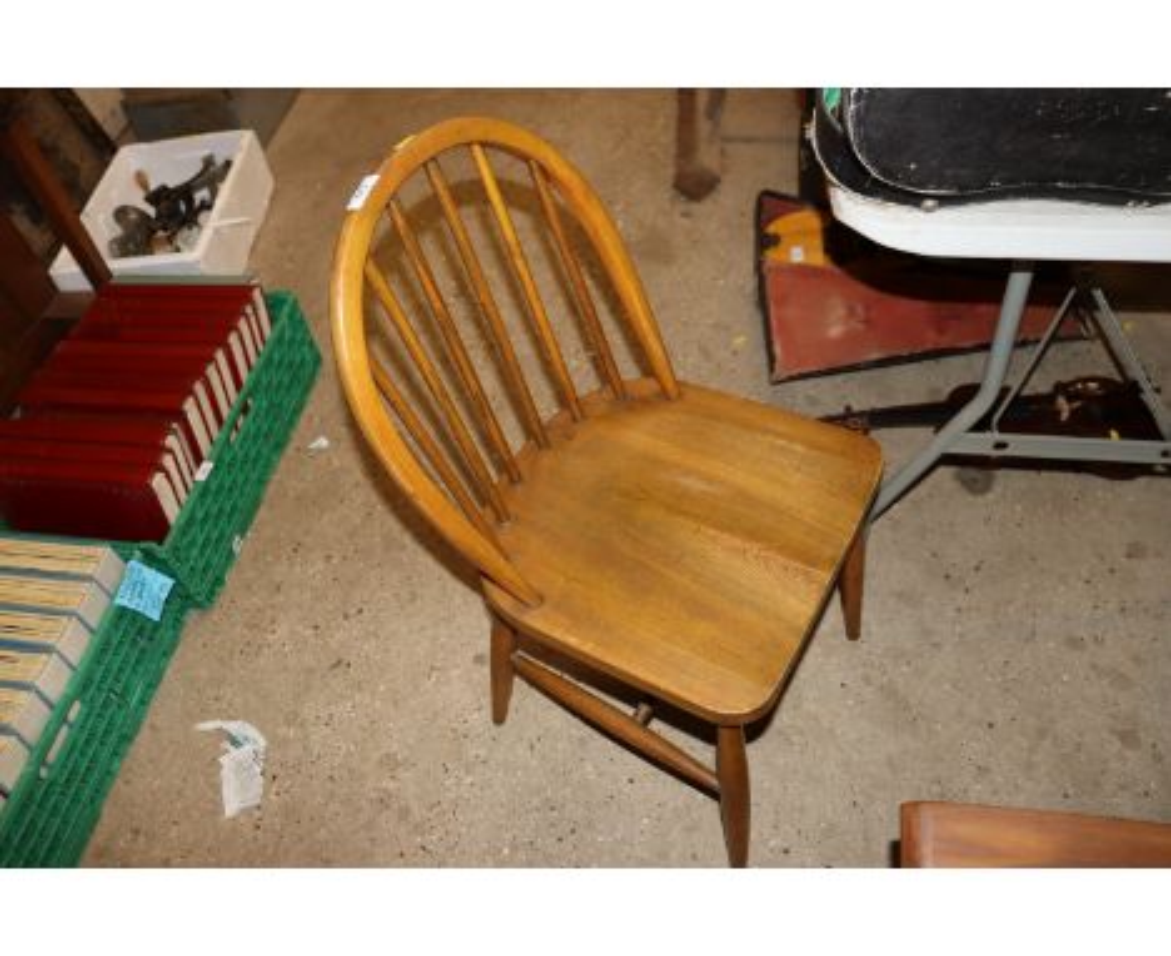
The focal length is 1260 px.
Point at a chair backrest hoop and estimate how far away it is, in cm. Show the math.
Pixel: (356, 314)
Opposite edges: (446, 539), (496, 123)
Size in pixels = √((496 - 446)² + (539 - 123)²) = 419 px
Real size ≈ 34.5 cm
Depth = focal length × real size / size in pixels = 1260 × 34.5 / 419 = 103.7 cm
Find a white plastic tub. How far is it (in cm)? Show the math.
Pixel: (173, 171)
Opposite edges: (53, 261), (271, 173)
Size in pixels = √((271 - 53)² + (261 - 173)²) = 235 px
Real size ≈ 38.5 cm
Depth = focal length × real size / size in pixels = 1260 × 38.5 / 235 = 206.4 cm
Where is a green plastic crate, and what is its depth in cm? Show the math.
Pixel: (241, 459)
Opposite edges: (183, 586), (304, 316)
Size in pixels = √((304 - 183)² + (586 - 316)²) = 296 px
Real size ≈ 39.3 cm
Depth = focal length × real size / size in pixels = 1260 × 39.3 / 296 = 167.3 cm
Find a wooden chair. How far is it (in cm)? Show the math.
Pixel: (591, 479)
Opposite edges: (381, 168), (746, 854)
Size in pixels = √((746 - 381)² + (854 - 168)²) = 777 px
Real size ≈ 73.4 cm
Depth = focal length × real size / size in pixels = 1260 × 73.4 / 777 = 119.0 cm
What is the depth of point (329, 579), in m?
1.653
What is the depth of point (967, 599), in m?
1.536
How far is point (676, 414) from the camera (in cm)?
128.2
